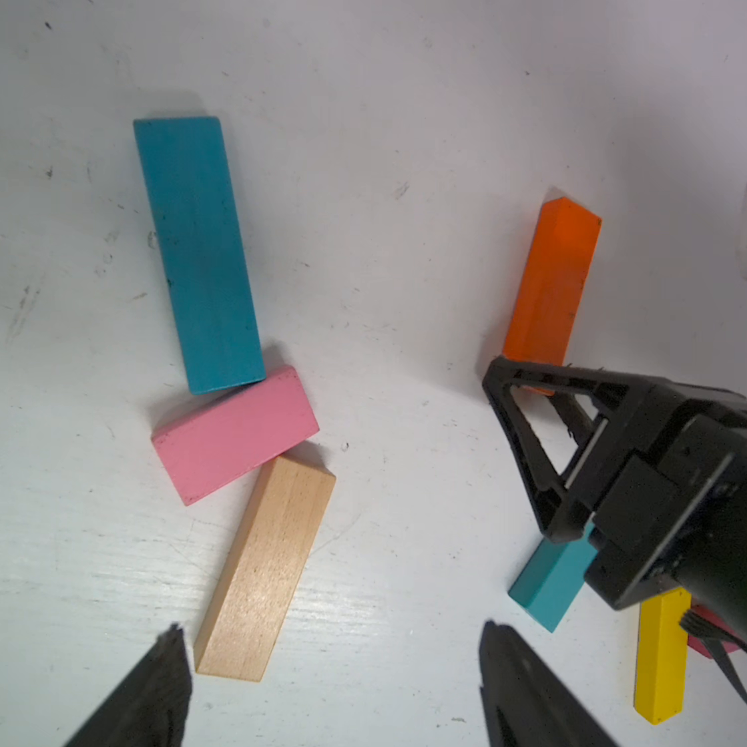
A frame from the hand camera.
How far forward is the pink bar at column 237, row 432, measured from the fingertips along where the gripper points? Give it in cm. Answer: Approximately 9 centimetres
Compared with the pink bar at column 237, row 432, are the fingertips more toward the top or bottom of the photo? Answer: Bottom
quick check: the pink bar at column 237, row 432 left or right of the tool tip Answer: Left
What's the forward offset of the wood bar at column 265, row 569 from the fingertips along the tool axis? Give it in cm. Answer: Approximately 7 centimetres
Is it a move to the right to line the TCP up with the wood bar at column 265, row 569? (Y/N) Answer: N
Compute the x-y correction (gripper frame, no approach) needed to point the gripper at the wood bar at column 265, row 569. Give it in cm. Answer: Left by 3 centimetres, down by 6 centimetres
